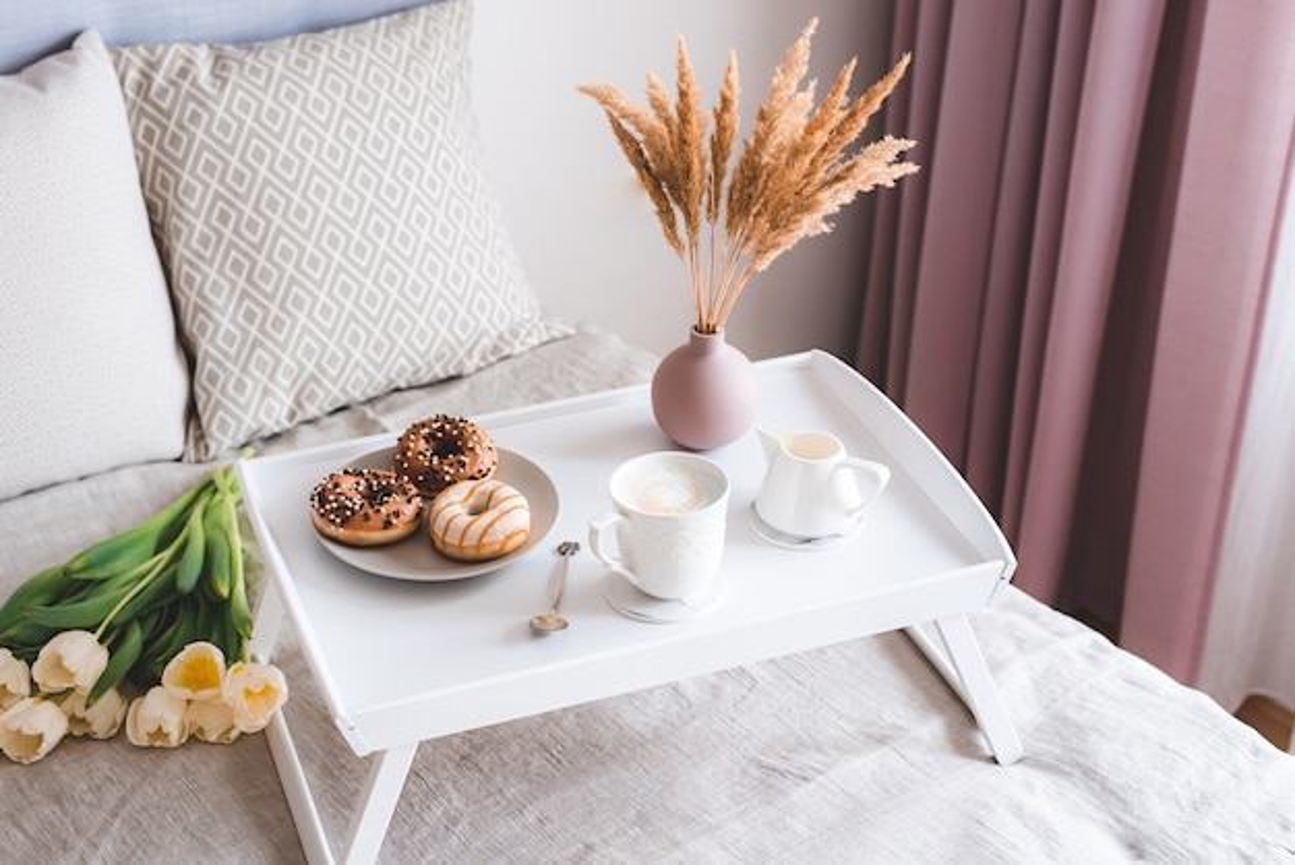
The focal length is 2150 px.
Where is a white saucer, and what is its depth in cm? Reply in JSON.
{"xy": [660, 607], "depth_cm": 170.9}
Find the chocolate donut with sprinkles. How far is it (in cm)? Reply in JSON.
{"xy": [365, 508], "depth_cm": 176.3}
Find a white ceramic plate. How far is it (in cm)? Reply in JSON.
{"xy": [420, 545], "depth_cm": 178.3}
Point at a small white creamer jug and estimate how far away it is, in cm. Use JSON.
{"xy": [814, 485], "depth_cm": 176.4}
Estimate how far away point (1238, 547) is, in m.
2.331
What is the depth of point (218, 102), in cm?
215.2
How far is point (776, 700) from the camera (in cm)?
188.3
